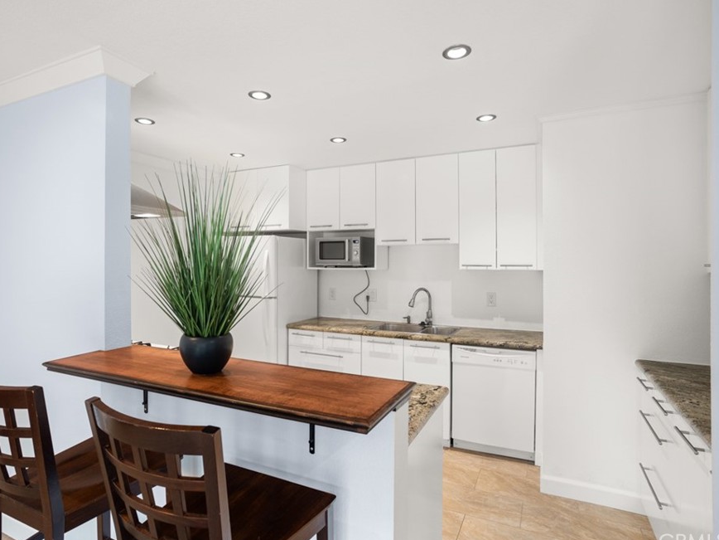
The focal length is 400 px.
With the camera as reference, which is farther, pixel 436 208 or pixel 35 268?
pixel 436 208

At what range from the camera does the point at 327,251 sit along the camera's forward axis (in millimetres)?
4009

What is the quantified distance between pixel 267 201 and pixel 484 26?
2.81m

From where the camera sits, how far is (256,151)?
345 cm

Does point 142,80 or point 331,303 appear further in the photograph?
point 331,303

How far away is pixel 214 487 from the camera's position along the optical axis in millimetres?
871

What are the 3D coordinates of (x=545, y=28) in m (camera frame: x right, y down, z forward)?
(0.76, -0.98, 1.66)

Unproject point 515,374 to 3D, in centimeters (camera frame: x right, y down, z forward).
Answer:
(118, 79, 307)

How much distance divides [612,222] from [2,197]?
11.7 ft

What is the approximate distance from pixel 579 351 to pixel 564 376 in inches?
7.4

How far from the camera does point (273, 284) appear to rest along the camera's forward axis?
382 centimetres

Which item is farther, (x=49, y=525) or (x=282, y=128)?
(x=282, y=128)

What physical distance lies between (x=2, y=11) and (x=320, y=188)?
277cm

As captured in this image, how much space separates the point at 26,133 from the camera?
210cm

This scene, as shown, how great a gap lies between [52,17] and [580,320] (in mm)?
3080

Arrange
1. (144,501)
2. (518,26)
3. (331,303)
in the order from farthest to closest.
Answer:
(331,303)
(518,26)
(144,501)

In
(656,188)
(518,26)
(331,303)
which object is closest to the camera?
(518,26)

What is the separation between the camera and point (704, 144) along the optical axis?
233 centimetres

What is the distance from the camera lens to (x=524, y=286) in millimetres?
3607

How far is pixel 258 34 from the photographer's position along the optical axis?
1687 millimetres

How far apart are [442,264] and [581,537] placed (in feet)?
7.59

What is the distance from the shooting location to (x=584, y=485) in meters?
2.58

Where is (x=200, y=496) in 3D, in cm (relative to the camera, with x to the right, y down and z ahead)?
(-49, 70, 123)
